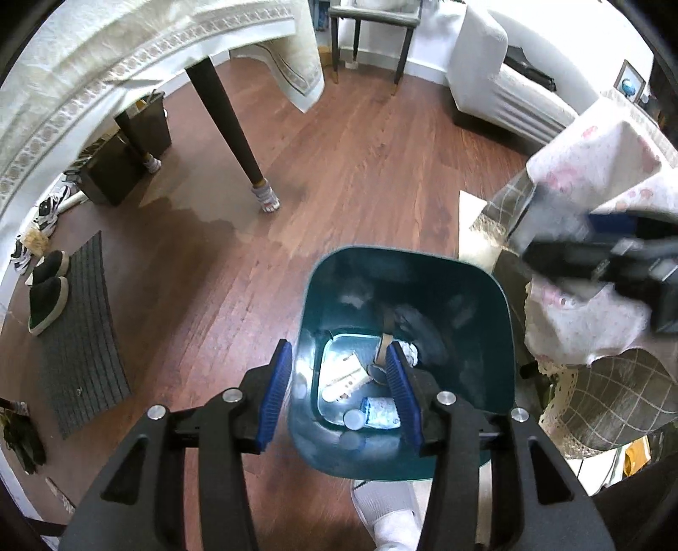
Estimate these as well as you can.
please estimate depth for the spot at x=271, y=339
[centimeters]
around 50.2 centimeters
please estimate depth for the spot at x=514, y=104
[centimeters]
around 67.5 centimeters
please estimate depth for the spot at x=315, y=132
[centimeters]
around 80.7 centimeters
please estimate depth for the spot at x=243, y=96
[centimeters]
around 94.9 centimeters
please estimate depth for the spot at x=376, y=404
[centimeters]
around 43.8 centimeters
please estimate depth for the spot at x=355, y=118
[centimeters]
around 86.8 centimeters
